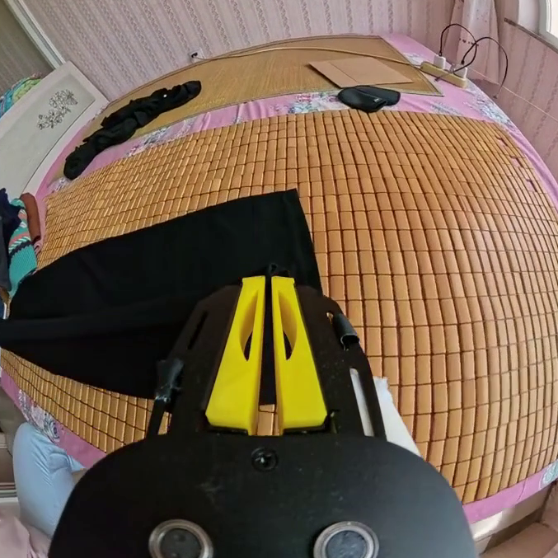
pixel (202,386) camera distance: 6.4 centimetres
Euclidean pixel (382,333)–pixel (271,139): 46.5 centimetres
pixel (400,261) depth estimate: 31.7 centimetres
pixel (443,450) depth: 20.6 centimetres
